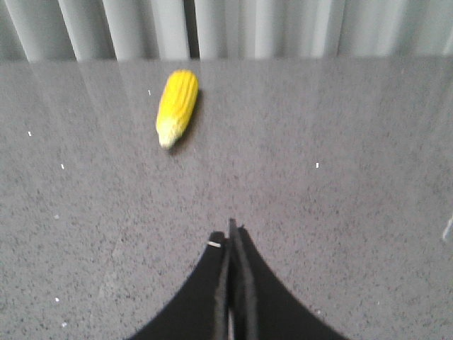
### Where does the corn at (178, 99) sit laterally compared with the fingertips in inches?
2.8 inches left

### If we only count the gripper's forward direction, how far is the corn at (178, 99) from the fingertips in inches?
16.0 inches

